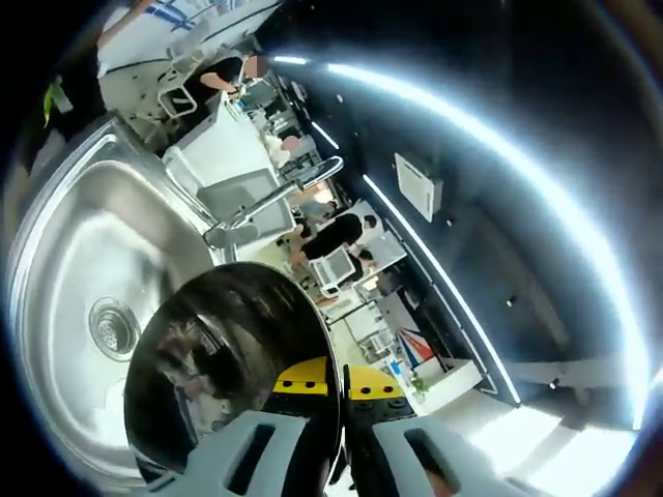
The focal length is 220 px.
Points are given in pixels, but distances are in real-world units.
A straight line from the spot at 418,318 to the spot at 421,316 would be 0.08 m long.
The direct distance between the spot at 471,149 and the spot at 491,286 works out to 2.05 m.
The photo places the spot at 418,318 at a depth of 4.50 m.
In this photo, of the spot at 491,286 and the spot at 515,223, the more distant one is the spot at 491,286.
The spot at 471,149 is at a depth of 1.96 m.
